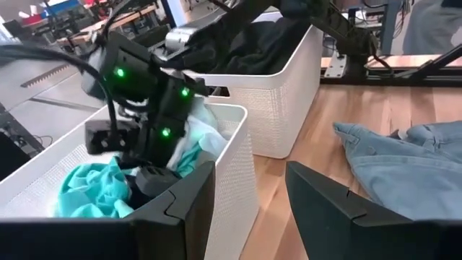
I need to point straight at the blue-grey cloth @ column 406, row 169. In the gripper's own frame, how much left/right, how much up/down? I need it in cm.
Right: 28 centimeters / down: 13 centimeters.

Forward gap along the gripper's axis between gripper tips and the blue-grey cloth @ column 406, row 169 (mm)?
245 millimeters.

